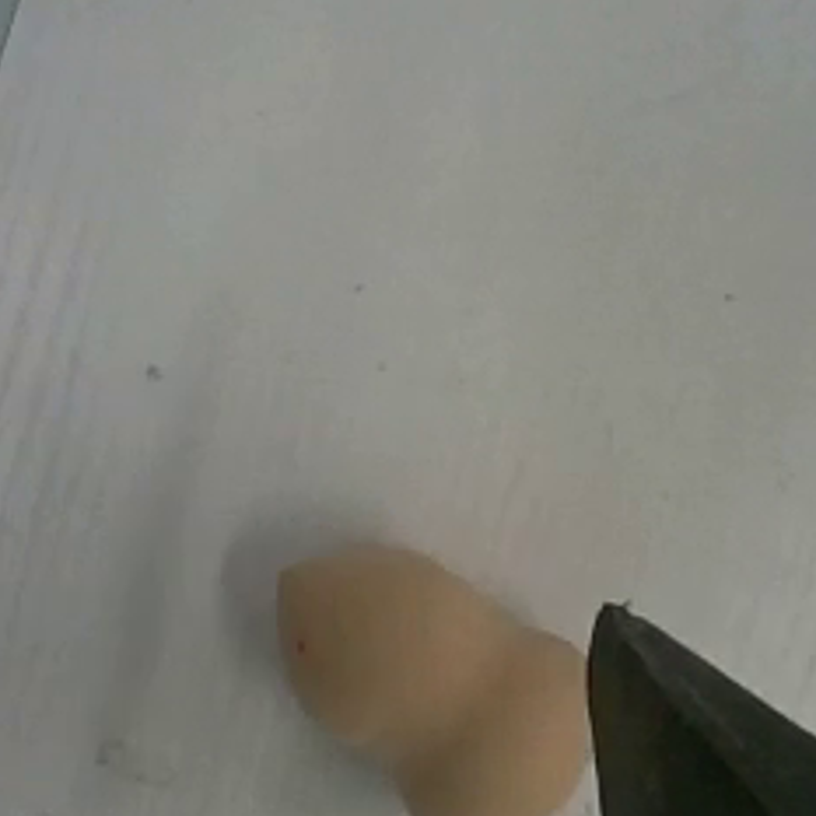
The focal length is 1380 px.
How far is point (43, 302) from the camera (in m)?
0.234
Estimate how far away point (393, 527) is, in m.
0.241
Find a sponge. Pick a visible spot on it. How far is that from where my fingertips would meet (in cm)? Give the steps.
Where the fingertips would meet: pixel (275, 646), depth ≈ 14.9 cm
Sponge: pixel (432, 695), depth ≈ 21.0 cm
Ahead = object depth - fingertip depth = 21.0 - 14.9 = 6.1 cm
Right of the fingertips ≈ 2.1 cm
Down from the fingertips ≈ 1.4 cm
Distance = sqrt(ahead^2 + right^2 + down^2) = sqrt(6.1^2 + 2.1^2 + 1.4^2) = 6.6 cm
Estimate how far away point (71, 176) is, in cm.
23.4
